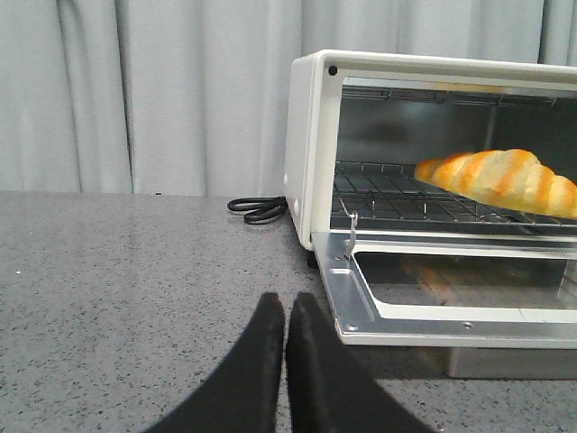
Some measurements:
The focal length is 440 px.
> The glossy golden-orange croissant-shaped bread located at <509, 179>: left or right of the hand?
Right.
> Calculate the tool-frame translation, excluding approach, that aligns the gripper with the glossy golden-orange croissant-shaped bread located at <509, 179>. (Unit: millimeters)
Right 202 mm, then down 53 mm.
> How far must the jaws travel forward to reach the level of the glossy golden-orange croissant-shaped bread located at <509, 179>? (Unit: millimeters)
Around 282 mm.
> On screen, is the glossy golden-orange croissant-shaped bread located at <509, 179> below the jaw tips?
No.
